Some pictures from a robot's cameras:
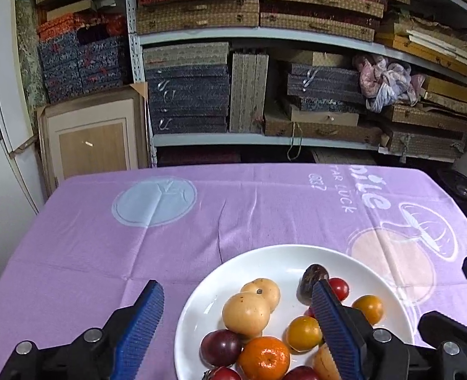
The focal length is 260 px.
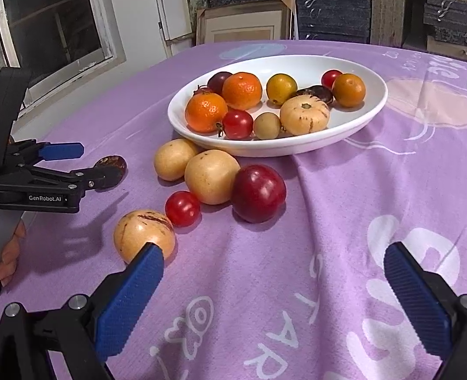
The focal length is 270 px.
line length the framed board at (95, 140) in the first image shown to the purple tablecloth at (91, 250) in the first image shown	0.94 metres
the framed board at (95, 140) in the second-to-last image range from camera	1.12 metres
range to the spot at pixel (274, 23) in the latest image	1.19 metres
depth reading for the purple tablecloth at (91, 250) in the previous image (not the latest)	0.37 metres
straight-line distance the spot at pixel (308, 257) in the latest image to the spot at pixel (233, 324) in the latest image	0.06 metres
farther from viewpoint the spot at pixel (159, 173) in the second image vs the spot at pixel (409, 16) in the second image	the spot at pixel (409, 16) in the second image
